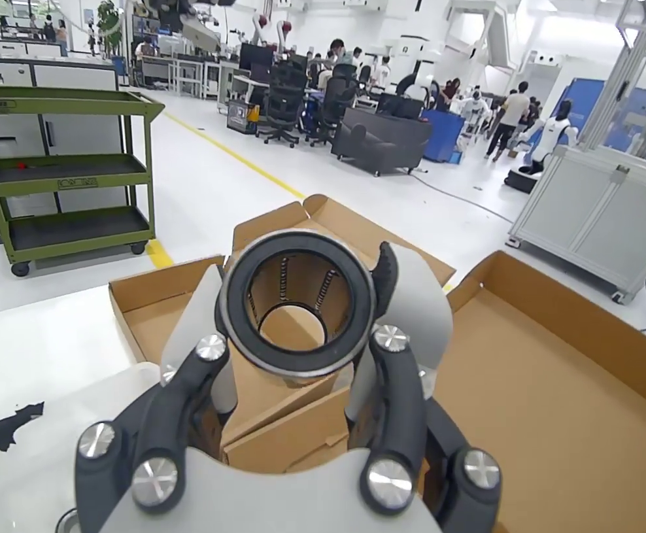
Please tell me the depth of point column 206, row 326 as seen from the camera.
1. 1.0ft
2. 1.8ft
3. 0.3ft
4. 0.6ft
3
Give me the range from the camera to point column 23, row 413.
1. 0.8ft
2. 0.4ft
1
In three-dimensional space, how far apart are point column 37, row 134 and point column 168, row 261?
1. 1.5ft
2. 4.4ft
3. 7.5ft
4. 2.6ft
4
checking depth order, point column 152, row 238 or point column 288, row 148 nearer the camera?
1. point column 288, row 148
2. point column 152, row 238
2
